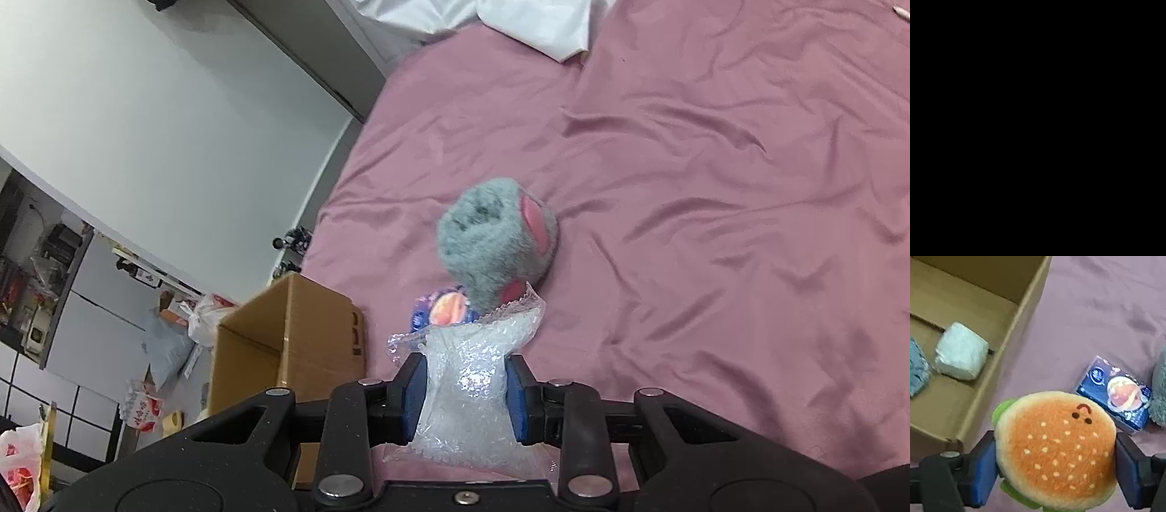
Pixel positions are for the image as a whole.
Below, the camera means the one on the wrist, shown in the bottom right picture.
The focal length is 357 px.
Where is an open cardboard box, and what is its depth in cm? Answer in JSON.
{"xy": [1009, 333], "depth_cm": 23.4}
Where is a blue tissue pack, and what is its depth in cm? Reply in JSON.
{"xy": [1115, 393], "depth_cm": 31.9}
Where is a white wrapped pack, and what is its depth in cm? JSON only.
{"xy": [961, 357], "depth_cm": 28.3}
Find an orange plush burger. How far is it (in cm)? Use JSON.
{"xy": [1057, 457], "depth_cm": 12.3}
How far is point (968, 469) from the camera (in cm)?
10.1
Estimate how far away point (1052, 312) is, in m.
0.372
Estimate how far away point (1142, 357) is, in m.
0.371
